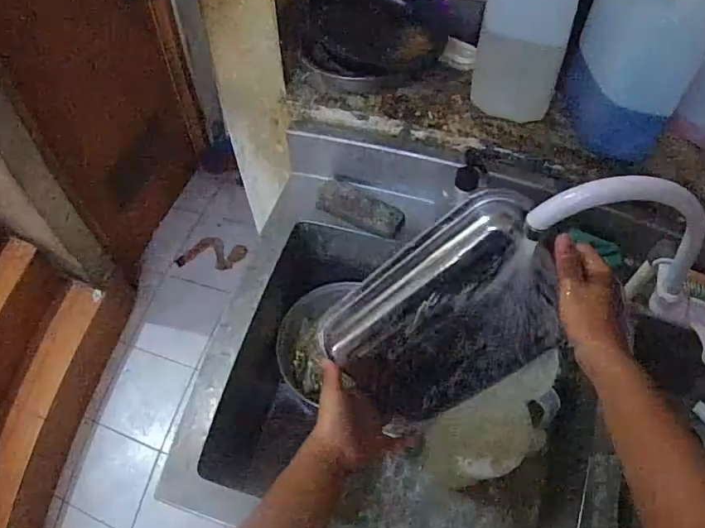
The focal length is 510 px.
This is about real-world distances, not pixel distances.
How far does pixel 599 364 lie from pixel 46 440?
1616 mm

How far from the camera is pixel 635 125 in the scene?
59.6 cm

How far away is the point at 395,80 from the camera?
29.05 inches

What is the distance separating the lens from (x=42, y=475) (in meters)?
1.335

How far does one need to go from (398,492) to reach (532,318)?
0.451 meters

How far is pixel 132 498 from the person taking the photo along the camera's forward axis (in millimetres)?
1378

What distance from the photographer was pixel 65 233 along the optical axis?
1536mm

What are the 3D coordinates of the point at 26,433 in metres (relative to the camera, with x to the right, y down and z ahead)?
(-1.074, 0.467, 1.327)

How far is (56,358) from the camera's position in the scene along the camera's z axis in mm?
1457

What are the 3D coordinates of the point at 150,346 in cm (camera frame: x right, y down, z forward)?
(-71.1, 25.7, 167.0)

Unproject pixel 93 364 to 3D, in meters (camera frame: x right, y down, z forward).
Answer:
(-0.899, 0.298, 1.567)

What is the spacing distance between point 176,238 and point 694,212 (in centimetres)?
172.0

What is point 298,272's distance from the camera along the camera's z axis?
85.2cm

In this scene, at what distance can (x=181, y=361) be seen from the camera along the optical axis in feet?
5.472

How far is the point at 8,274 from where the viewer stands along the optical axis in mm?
1389
